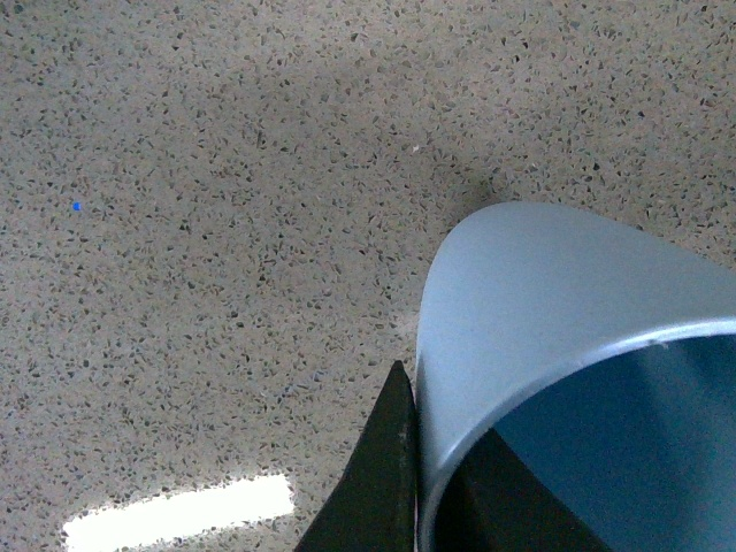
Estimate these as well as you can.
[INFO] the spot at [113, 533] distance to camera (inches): 8
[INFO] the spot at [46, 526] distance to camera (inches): 8
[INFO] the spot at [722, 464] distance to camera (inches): 4
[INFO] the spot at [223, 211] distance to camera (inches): 7
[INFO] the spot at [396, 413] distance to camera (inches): 3
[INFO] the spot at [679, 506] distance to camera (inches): 4
